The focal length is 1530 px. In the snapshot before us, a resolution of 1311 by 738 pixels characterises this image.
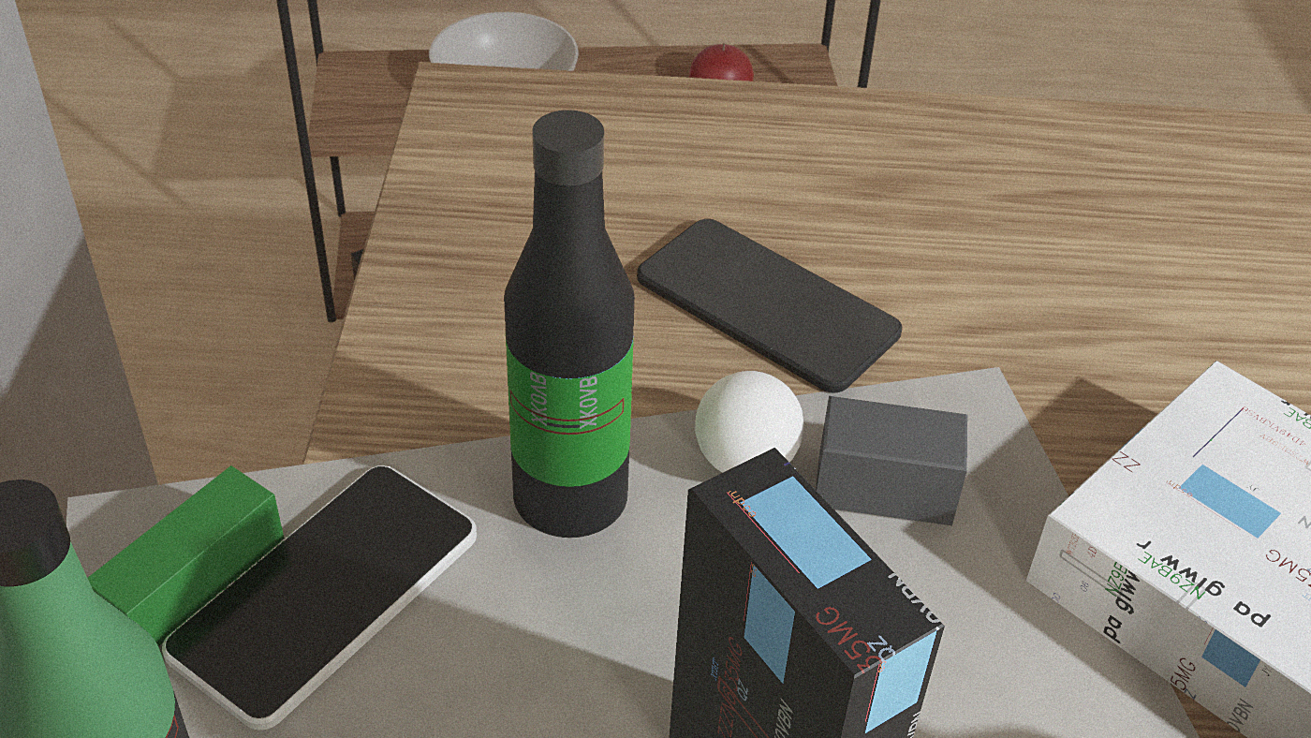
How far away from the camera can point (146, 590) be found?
27.58 inches

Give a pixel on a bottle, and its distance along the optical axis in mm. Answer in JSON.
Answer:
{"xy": [569, 342], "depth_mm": 680}

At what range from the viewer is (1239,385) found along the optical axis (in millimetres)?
798

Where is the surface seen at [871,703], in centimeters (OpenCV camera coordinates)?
(7.5, 11.7, 53.5)

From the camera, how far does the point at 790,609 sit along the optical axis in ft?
1.749

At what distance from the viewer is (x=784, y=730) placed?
577 mm

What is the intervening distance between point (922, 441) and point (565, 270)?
0.718ft

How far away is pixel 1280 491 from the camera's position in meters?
0.746

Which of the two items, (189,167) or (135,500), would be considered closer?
(135,500)

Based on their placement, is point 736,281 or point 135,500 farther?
point 736,281

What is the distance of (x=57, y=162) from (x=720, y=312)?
0.576m

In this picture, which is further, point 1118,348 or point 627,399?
point 1118,348

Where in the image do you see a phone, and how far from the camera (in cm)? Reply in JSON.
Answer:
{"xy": [771, 304], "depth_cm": 89.5}

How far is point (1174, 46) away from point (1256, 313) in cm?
171.5

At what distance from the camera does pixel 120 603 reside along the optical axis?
69.5 centimetres

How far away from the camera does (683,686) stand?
650 mm

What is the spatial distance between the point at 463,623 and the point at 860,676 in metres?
0.277

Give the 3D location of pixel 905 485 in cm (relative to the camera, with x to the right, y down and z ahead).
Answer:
(12.6, 5.9, 77.4)

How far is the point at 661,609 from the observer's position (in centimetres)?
74.8
